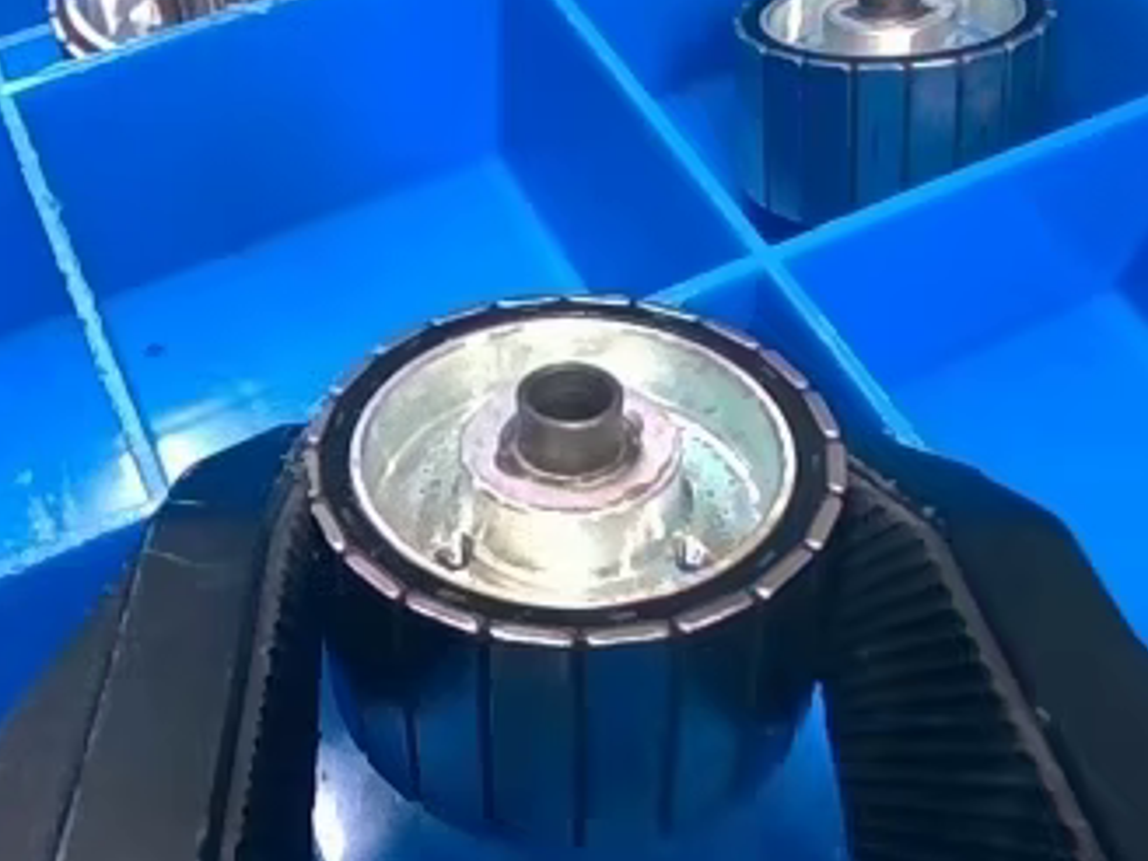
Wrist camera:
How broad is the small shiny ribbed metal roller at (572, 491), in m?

0.031 metres

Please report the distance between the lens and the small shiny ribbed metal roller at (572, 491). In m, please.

0.086 metres

